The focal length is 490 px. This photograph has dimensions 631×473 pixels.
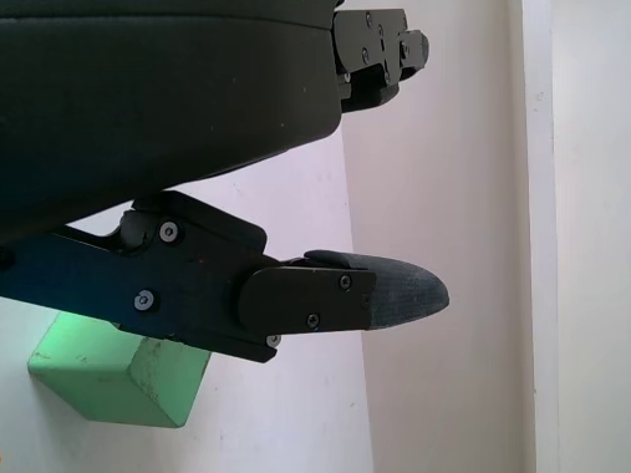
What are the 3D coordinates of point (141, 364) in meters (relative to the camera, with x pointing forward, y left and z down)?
(0.158, 0.057, 0.042)

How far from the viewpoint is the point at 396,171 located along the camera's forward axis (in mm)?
571

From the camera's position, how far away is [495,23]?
514 millimetres

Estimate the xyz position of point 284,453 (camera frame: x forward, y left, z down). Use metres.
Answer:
(0.393, 0.025, 0.176)

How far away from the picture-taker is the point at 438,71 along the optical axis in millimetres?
538

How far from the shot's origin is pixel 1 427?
0.161 meters

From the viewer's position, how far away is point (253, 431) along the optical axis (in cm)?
35.1

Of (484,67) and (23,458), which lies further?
(484,67)

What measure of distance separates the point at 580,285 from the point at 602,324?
0.056 meters

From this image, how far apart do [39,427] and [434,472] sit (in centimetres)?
57.4

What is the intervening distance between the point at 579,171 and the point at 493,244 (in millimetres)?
138

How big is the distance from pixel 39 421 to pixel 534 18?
502mm

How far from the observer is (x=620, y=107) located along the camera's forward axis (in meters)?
0.553

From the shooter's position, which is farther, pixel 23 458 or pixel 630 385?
pixel 630 385

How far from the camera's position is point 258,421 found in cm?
35.8

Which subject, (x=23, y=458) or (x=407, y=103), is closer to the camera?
(x=23, y=458)

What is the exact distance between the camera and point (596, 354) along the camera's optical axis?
0.616 metres

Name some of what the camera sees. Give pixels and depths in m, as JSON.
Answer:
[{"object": "green block", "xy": [120, 374], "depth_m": 0.155}]
